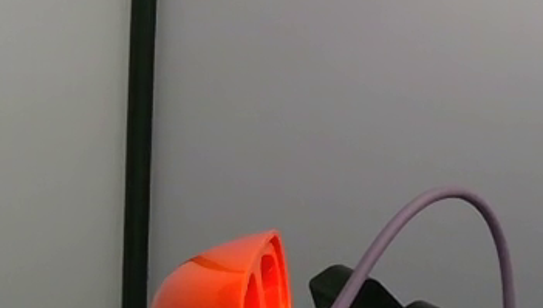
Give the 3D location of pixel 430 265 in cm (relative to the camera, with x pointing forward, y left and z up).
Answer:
(90.8, -21.6, -14.9)

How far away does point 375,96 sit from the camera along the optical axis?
0.922 metres

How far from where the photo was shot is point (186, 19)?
1071 millimetres

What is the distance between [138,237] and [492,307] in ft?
1.881

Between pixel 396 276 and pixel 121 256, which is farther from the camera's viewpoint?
pixel 121 256

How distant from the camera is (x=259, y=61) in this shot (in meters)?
1.010

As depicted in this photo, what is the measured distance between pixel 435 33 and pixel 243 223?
0.412 metres

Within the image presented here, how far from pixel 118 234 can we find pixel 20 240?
0.617 feet

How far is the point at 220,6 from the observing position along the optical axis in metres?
1.035

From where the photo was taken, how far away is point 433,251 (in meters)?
0.904

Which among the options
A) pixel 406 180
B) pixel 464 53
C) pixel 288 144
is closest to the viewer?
pixel 464 53

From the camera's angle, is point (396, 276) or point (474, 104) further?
point (396, 276)

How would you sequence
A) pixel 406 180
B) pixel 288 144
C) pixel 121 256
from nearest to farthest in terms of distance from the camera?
pixel 406 180 → pixel 288 144 → pixel 121 256

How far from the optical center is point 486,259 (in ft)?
2.865

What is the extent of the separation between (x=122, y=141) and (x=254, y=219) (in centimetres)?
25.1

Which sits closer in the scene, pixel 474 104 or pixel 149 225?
pixel 474 104

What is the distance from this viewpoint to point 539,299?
0.841m

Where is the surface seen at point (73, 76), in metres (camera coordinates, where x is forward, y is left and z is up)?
(1.005, 0.283, 0.114)

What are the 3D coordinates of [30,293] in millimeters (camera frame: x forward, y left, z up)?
(1004, 330, -189)

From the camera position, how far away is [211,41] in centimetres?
105.2

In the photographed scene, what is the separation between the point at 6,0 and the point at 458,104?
23.59 inches

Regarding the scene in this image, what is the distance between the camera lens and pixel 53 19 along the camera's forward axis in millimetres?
960

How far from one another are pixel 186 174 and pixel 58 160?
0.197 metres
